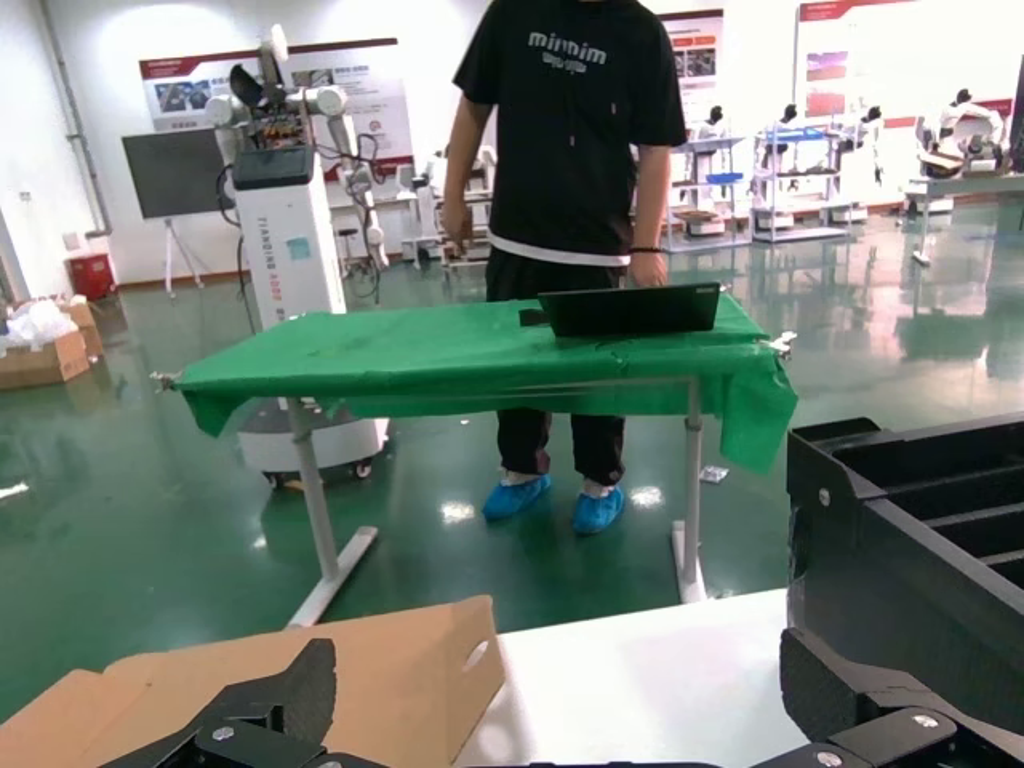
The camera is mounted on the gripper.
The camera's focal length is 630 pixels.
Sweeping sideways from the photo's centre, which direction gets you to the laptop before you hit the edge, right or left?
Answer:
right
If the only one of the laptop and the packaging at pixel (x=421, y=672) left unmoved is the one nearest the lens, is the laptop left unmoved?
Answer:
no
Numbering them 1 and 2 from the left in this photo, which gets number 1, the packaging or the laptop?
Answer:
the packaging
A helper must lay a rope straight from the camera to one object. Which requires the shortest rope, the packaging or the laptop?
Answer:
the packaging
